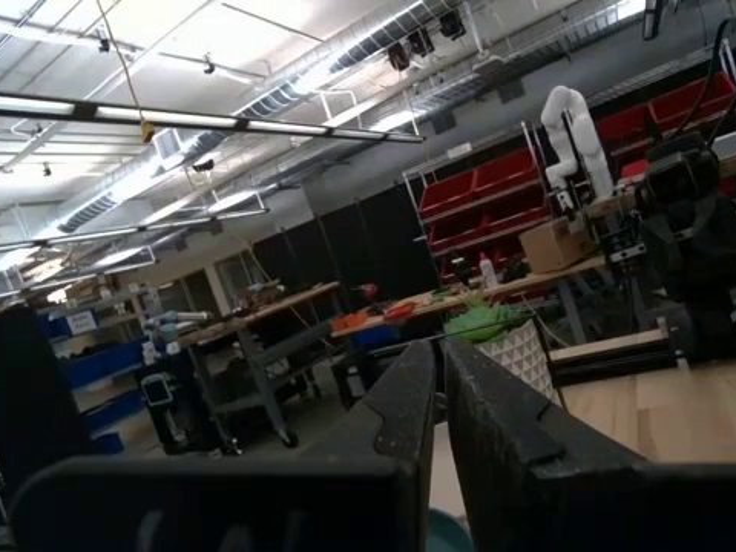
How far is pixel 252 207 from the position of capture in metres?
5.656

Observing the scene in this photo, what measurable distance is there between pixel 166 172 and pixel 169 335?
1.945m

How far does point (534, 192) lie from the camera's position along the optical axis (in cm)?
361.3

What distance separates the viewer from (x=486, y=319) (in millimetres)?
663

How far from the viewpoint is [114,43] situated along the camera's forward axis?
343.0 centimetres

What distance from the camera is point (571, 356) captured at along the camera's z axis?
79.4 centimetres

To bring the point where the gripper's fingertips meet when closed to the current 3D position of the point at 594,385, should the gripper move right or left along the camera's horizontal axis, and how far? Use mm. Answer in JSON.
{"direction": "right", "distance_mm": 304}

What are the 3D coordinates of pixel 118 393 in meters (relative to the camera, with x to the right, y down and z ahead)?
(-2.438, 1.155, 5.025)

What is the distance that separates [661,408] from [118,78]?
4.493 m

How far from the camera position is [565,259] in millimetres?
2557

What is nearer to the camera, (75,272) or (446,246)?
(446,246)

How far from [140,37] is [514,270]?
3.078 metres

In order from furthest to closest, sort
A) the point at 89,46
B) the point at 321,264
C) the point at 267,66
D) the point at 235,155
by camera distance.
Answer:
1. the point at 235,155
2. the point at 321,264
3. the point at 267,66
4. the point at 89,46

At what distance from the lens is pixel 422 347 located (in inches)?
3.98

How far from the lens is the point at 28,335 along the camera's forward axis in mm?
4509

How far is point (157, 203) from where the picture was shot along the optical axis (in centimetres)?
568.9

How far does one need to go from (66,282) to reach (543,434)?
6.371 metres

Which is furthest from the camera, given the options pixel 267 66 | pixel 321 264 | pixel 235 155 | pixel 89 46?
pixel 235 155

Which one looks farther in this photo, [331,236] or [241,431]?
[331,236]

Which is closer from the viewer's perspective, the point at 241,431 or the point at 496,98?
the point at 241,431

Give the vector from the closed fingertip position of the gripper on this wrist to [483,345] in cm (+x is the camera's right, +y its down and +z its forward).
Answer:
(13.6, 7.2, 54.0)

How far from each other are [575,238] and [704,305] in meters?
2.094

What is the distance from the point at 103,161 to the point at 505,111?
4159mm

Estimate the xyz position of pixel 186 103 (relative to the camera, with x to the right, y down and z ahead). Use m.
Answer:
(-1.611, -1.540, 4.550)

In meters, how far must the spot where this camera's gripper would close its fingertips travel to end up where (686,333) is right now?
0.670

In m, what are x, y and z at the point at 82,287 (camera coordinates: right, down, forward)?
(-3.069, 0.125, 5.545)

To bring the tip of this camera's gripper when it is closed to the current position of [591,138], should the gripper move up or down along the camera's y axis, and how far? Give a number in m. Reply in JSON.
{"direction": "up", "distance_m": 0.686}
